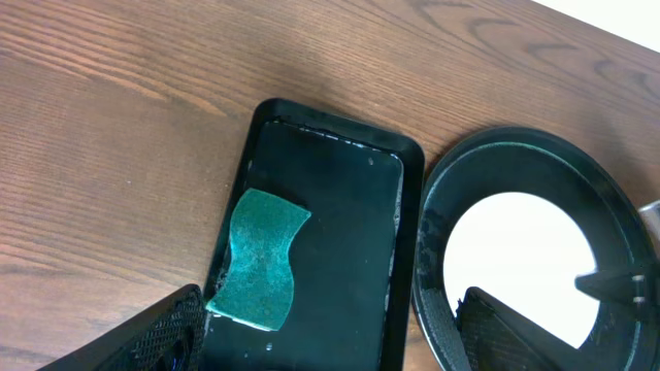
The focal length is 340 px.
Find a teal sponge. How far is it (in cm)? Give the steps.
Position in the image: (259, 259)
Edges: (243, 324), (279, 197)
Apparent size = √((279 − 243)² + (324 − 197)²) = 132 px
Physical size ≈ 11.6 cm
Distance from the camera = focal length × physical size ÷ apparent size = 340 × 11.6 ÷ 132 = 29.9 cm
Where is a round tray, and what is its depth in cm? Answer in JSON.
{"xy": [454, 196], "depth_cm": 40.2}
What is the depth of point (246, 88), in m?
0.373
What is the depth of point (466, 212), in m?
0.400
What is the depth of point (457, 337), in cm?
35.8
